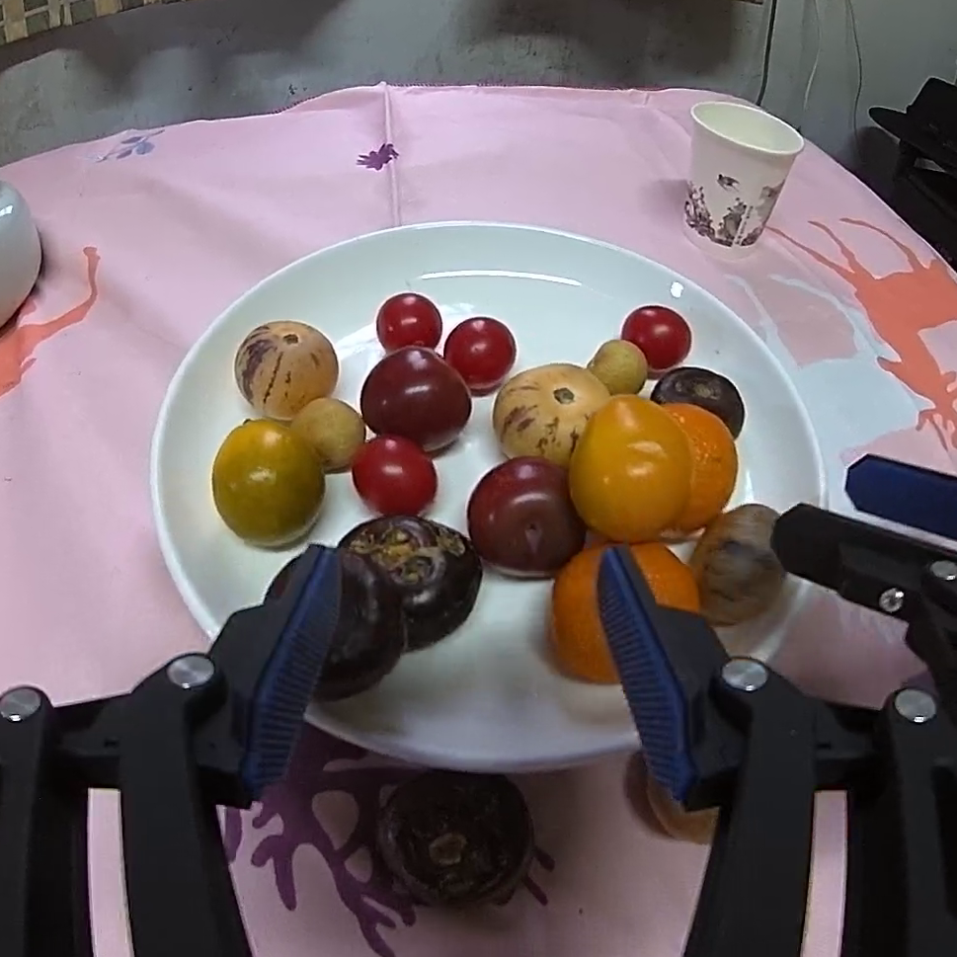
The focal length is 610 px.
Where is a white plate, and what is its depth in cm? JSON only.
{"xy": [478, 703], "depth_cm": 16.6}
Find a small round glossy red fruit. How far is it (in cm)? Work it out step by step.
Location: (407, 319)
Opposite edges: (377, 323), (441, 319)
Size in the image = √((441 - 377)² + (323 - 319)²) = 64 px
Physical size ≈ 2.8 cm
Distance = focal length × physical size / size in the image = 610 × 2.8 / 64 = 26.7 cm
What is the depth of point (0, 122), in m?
0.71
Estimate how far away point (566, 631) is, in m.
0.16
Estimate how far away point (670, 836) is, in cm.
14.3
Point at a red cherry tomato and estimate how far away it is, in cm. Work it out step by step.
Location: (396, 480)
Opposite edges: (352, 475), (437, 475)
Size in the image = 437 - 352 = 85 px
Physical size ≈ 2.9 cm
Distance = focal length × physical size / size in the image = 610 × 2.9 / 85 = 20.8 cm
